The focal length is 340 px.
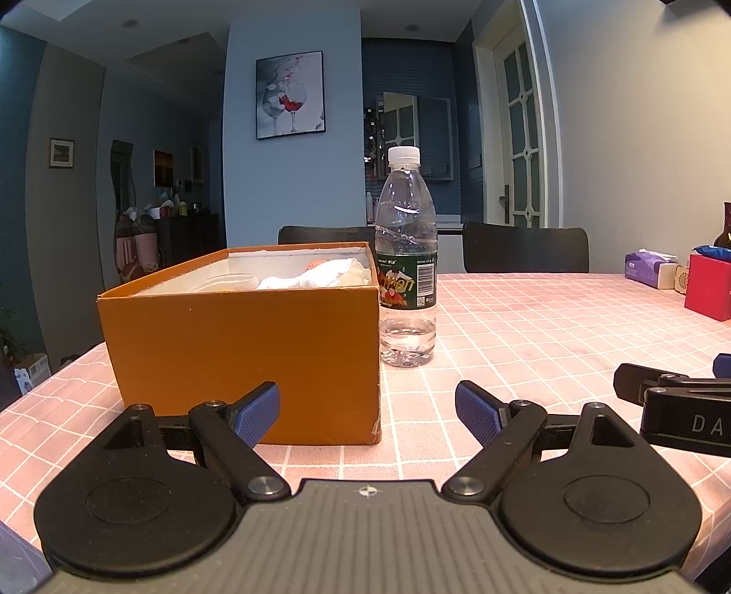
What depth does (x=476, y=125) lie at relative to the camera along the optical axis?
1960mm

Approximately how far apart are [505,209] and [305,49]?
5.365 ft

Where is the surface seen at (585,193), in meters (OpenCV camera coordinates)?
(0.830, -0.420, 1.043)

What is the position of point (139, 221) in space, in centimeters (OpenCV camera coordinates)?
(-195.7, -71.0, 239.8)

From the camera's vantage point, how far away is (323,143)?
1.862 meters

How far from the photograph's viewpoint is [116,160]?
2.017m

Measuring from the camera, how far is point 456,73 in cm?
213.0

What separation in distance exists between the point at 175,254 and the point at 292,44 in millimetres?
1994

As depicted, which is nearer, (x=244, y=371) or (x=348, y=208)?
(x=244, y=371)

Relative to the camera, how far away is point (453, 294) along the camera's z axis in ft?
2.053

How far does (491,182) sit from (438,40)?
1363 millimetres

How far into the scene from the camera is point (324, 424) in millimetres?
213

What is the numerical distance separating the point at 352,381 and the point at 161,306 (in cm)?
12.8

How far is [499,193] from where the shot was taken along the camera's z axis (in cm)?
194.7

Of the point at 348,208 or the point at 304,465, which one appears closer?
the point at 304,465

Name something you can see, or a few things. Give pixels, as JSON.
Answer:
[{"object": "clear water bottle", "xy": [405, 256]}]

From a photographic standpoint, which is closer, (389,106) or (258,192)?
(258,192)

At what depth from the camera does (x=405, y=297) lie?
0.314 metres
